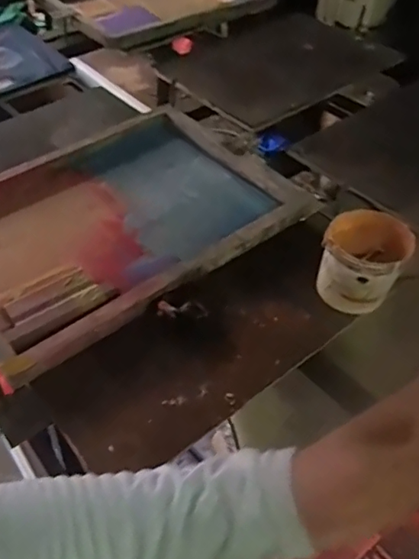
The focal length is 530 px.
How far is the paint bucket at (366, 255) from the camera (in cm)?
84.6
